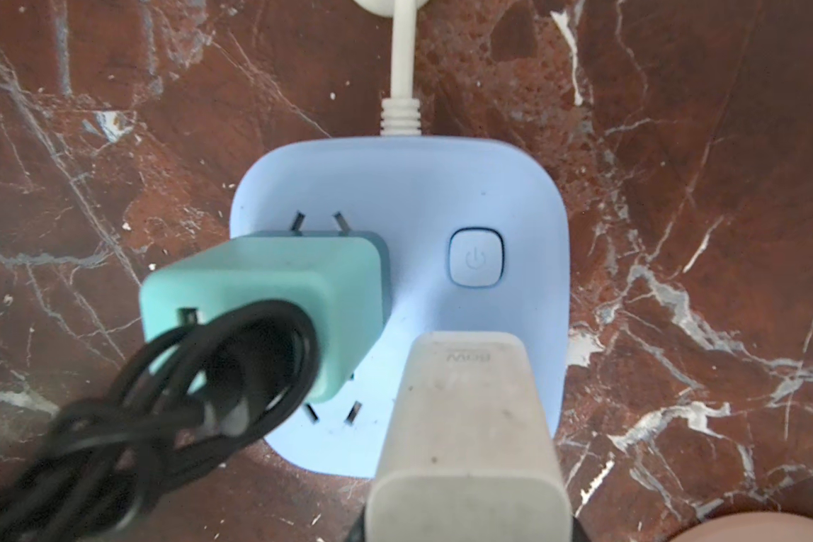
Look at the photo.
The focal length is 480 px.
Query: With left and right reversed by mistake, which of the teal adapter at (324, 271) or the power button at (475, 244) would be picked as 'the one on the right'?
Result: the teal adapter
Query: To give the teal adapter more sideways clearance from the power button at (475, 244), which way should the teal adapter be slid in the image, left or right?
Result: left
